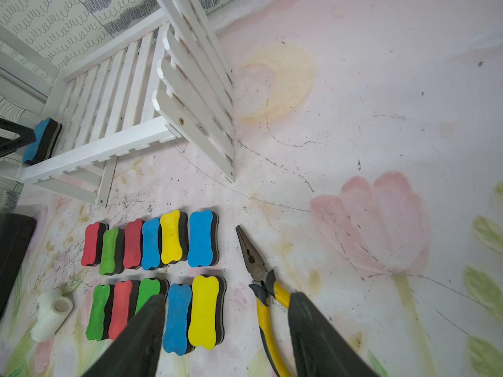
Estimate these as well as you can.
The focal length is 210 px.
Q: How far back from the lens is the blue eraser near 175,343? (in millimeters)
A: 254 mm, roughly.
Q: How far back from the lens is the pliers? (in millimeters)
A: 237 mm, roughly.
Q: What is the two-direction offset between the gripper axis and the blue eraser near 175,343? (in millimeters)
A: 60 mm to the left and 185 mm down should do it.
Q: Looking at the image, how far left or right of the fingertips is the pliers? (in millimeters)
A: 46 mm to the right.
